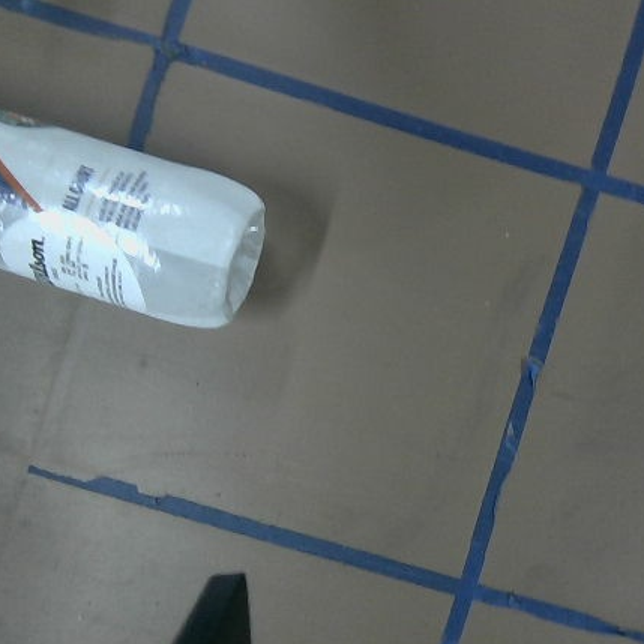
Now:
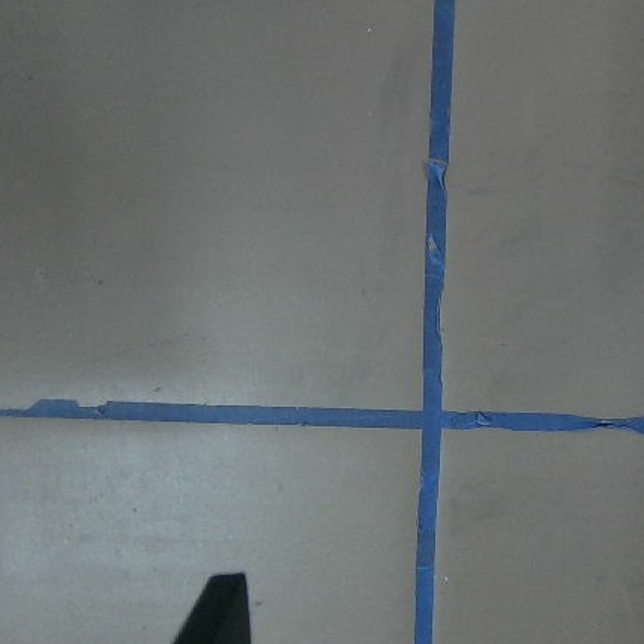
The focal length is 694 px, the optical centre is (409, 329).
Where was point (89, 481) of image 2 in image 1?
[123, 566]
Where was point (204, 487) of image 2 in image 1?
hidden
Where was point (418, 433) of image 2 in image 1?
[450, 598]
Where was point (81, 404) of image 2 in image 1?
[140, 491]
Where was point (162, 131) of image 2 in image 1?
[299, 266]
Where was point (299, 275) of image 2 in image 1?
[383, 426]
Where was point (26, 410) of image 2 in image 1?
[84, 482]
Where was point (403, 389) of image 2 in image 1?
[447, 554]
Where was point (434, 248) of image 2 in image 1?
[511, 434]
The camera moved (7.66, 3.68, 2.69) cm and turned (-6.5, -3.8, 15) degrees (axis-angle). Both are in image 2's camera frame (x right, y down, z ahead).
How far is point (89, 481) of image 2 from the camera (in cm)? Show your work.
Match in image 1: (123, 566)
Lens distortion: small
Corrected for the turn = (123, 566) rotated by (6.5, 3.8, -15) degrees = (241, 533)
Parallax in x = 241 - 89 = 152 px
Pixels from centre = 241 - 409 = -168 px
Depth = (focal length · move right - pixels from centre · move ahead) / parallax = (694 · 7.66 - (-168) · 2.69) / 152 = (5316.04 - (-451.92)) / 152 = 5767.96 / 152 = 37.9 cm
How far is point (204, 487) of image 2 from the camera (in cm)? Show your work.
Match in image 1: hidden, so can't triangulate
Depth ≈ 37.9 cm
